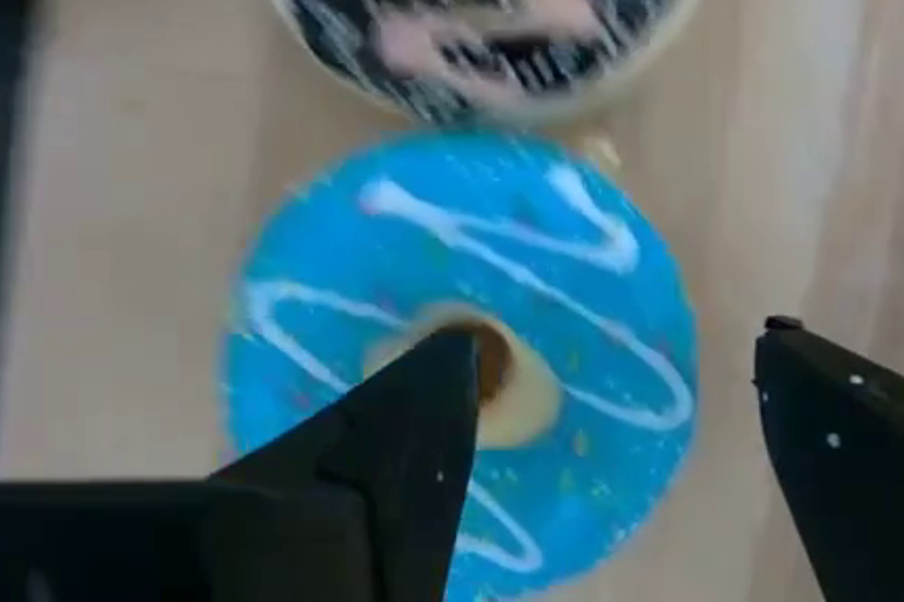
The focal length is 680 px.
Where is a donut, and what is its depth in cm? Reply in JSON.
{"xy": [467, 230], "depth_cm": 10.9}
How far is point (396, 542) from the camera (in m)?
0.065
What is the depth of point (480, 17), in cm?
10.7
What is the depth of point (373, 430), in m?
0.068
